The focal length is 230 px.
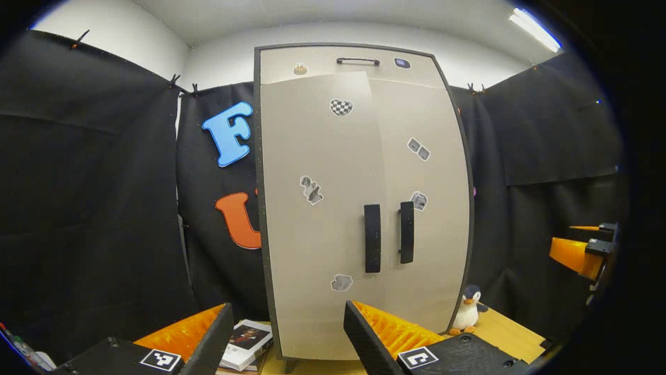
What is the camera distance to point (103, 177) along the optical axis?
0.473 m

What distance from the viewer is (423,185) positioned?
0.484m

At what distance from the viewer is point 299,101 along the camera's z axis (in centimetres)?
46.6

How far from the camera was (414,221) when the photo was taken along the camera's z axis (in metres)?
0.477

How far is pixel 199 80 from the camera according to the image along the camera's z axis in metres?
1.367

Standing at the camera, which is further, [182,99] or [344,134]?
[182,99]

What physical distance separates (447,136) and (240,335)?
3.023ft

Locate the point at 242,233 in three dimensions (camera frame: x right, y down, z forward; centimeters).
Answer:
(-41.7, 24.2, 95.8)

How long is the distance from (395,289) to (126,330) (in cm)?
97.8

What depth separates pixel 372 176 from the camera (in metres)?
0.468

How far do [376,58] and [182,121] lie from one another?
3.224 ft

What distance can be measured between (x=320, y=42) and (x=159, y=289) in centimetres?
120.7

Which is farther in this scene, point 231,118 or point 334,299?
point 231,118

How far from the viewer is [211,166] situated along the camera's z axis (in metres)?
0.964

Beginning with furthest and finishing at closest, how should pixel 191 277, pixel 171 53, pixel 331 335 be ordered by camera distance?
pixel 171 53 → pixel 191 277 → pixel 331 335

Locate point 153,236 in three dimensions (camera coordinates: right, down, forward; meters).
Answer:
(-0.740, 0.223, 0.702)

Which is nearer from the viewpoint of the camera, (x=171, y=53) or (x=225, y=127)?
(x=225, y=127)

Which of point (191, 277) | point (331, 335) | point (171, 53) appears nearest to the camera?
point (331, 335)

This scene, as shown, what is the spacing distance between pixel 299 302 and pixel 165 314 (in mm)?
784

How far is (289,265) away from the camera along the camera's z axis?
0.436 m

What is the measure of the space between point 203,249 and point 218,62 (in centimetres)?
163.4

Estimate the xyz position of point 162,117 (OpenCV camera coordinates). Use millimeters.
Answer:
(-766, -403, 784)

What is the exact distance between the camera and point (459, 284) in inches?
18.86
